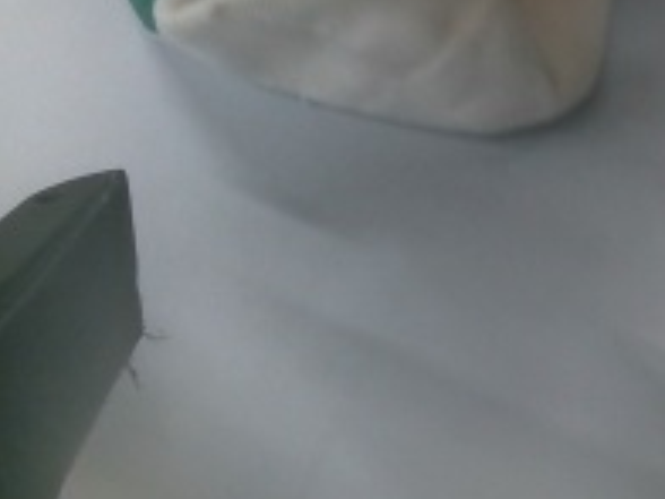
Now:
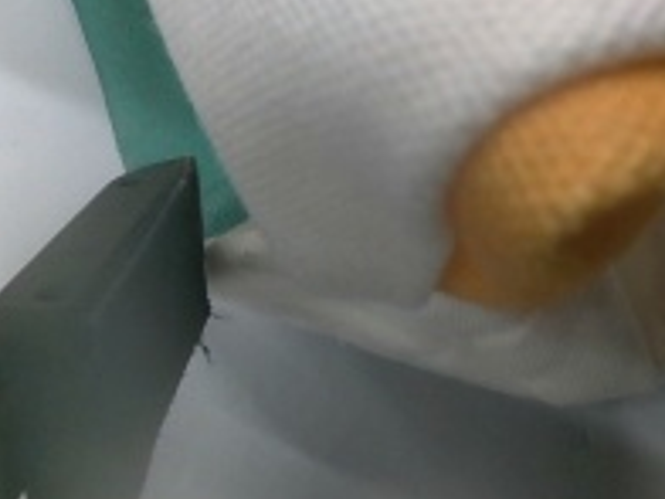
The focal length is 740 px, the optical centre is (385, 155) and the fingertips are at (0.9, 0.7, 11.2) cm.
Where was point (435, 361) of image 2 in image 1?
[378, 103]
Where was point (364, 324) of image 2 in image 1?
[321, 77]
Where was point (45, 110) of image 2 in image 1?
out of view
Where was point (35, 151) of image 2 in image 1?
out of view
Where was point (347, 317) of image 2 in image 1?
[305, 64]
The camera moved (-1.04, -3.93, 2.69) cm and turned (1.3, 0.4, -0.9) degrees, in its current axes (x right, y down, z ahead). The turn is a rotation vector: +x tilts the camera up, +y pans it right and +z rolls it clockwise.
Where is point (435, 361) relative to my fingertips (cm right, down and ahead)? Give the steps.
Same point in image 1: (378, 103)
Lens distortion: small
With the camera's turn undone = (378, 103) rotated by (-1.3, -0.4, 0.9) degrees = (374, 120)
Disparity in y = 120 - 361 = -241 px
Pixels from centre = 120 - 155 = -35 px
Depth = (focal length · move down - pixels from centre · move ahead) / disparity = (740 · (-3.93) - (-35) · 2.69) / (-241) = (-2908.2 - (-94.15)) / (-241) = -2814.05 / (-241) = 11.7 cm
Right of the camera = (x - centre x) · depth / focal length = (435 - 385) · 11.7 / 740 = 0.8 cm
Down from the camera = (y - centre y) · depth / focal length = (361 - 155) · 11.7 / 740 = 3.3 cm
Offset = (right, down, depth) - fingertips = (0.8, 3.3, 11.7) - (0.9, 0.7, 11.2) = (-0.1, 2.6, 0.5) cm
Between the fingers? no
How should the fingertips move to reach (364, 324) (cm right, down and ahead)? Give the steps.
Same point in image 1: (321, 77)
Lens distortion: small
With the camera's turn undone = (321, 77) rotated by (-1.3, -0.4, 0.9) degrees = (317, 93)
Disparity in y = 93 - 324 = -231 px
Pixels from centre = 93 - 155 = -62 px
Depth = (focal length · move down - pixels from centre · move ahead) / disparity = (740 · (-3.93) - (-62) · 2.69) / (-231) = (-2908.2 - (-166.78)) / (-231) = -2741.42 / (-231) = 11.9 cm
Right of the camera = (x - centre x) · depth / focal length = (364 - 385) · 11.9 / 740 = -0.3 cm
Down from the camera = (y - centre y) · depth / focal length = (324 - 155) · 11.9 / 740 = 2.7 cm
Offset = (right, down, depth) - fingertips = (-0.3, 2.7, 11.9) - (0.9, 0.7, 11.2) = (-1.2, 2.0, 0.7) cm
Between the fingers? no
